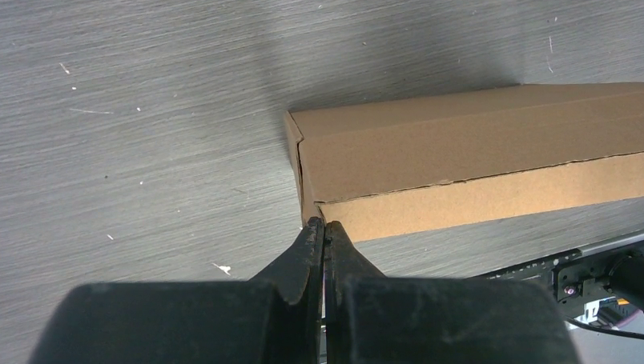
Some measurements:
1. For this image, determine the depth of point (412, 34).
Around 34.1 cm
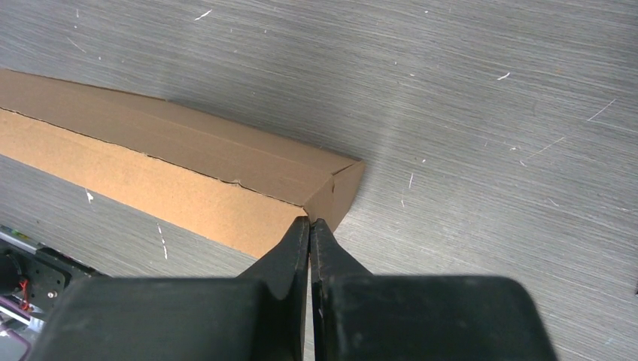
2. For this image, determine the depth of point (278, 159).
Around 21.1 cm
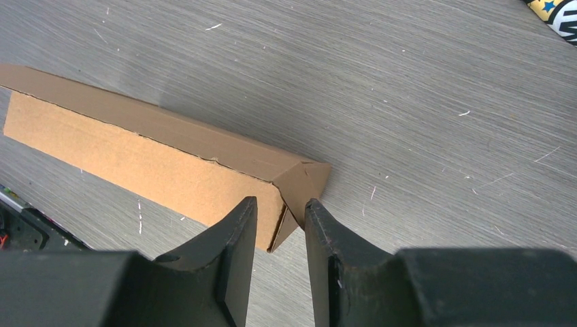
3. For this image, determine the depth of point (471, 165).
Around 33.0 cm
